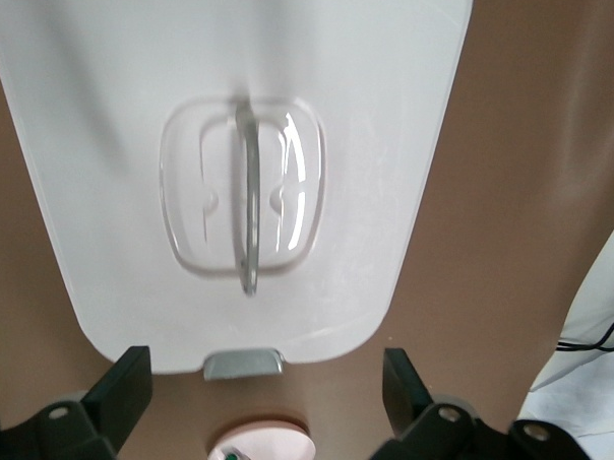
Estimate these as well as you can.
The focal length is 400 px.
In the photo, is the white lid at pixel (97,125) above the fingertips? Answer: yes
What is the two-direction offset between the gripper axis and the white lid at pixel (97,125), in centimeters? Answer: 9.1 cm to the left, 10.8 cm up
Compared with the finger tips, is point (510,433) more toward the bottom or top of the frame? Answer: bottom
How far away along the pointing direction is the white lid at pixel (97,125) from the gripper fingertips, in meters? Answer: 0.049 m
